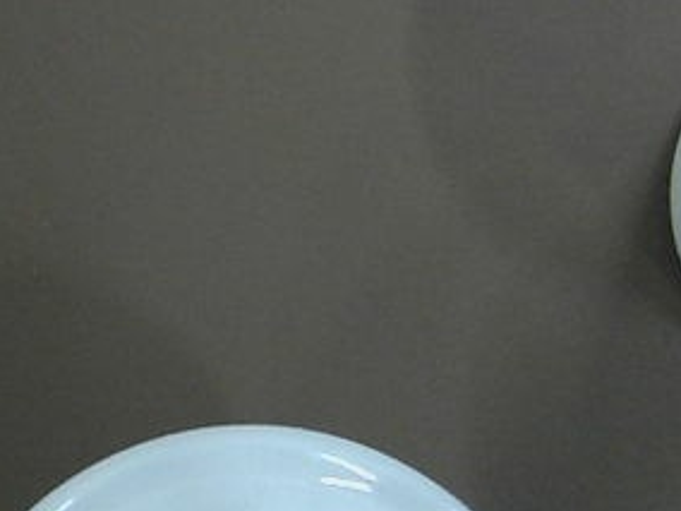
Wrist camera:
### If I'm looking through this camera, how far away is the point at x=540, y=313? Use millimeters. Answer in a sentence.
The point at x=540, y=313 appears at a camera distance of 277 mm.

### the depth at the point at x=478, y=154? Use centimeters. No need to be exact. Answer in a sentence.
In this image, the depth of the point at x=478, y=154 is roughly 28 cm.

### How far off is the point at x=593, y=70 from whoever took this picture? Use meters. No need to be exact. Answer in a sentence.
The estimated depth of the point at x=593, y=70 from the camera is 0.28 m.

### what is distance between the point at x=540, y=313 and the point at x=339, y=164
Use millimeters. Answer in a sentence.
The straight-line distance between the point at x=540, y=313 and the point at x=339, y=164 is 60 mm.

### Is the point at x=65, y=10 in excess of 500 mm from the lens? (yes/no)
No.

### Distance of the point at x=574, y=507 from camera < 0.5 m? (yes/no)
Yes.

